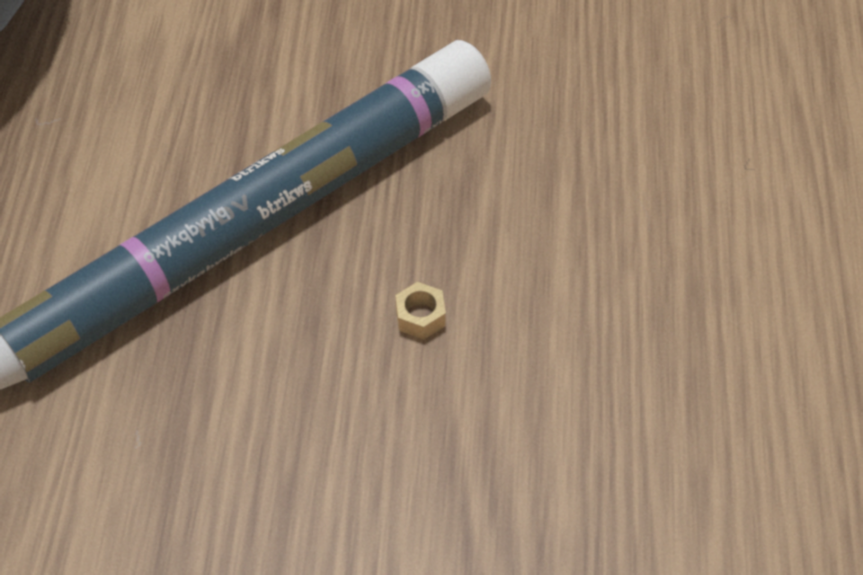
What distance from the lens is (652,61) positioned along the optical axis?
33.5 centimetres

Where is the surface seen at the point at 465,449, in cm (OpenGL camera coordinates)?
(0.7, -3.1, -27.5)

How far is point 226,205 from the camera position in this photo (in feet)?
0.958

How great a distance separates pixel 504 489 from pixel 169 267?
3.19 inches

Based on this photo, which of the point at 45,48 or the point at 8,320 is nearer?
the point at 8,320

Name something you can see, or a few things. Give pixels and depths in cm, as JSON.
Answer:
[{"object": "nut", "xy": [416, 298], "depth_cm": 29.2}]

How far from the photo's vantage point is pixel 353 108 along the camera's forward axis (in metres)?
0.308

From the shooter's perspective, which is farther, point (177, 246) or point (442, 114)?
point (442, 114)

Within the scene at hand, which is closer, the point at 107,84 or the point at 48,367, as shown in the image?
the point at 48,367

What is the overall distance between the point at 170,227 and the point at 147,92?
0.054 m

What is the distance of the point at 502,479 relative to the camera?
0.271 m

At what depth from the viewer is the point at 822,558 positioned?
26.2cm

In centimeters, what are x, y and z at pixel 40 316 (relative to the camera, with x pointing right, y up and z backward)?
(-7.6, -0.6, -27.6)

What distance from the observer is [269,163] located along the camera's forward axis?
0.299m

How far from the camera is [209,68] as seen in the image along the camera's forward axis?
333mm

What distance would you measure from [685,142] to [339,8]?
0.091 m

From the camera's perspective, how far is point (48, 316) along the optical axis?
0.276 m
